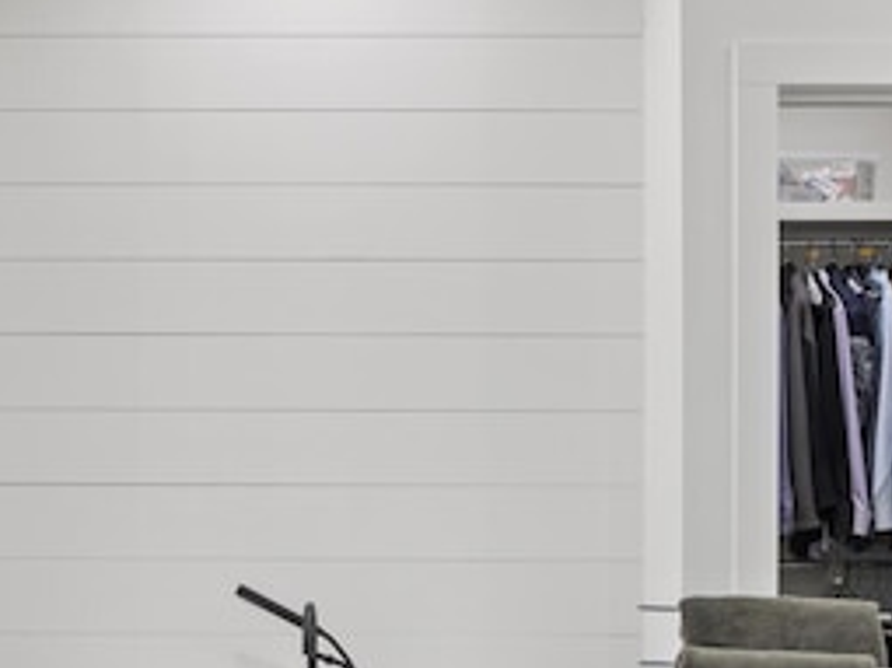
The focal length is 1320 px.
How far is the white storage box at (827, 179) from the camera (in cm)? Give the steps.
Opposite edges: (777, 179), (876, 179)
Physical size ≈ 30.7 cm
Apparent size = 876 - 777 = 99 px
Distance from the camera = focal length * physical size / apparent size = 1320 * 30.7 / 99 = 409.3 cm
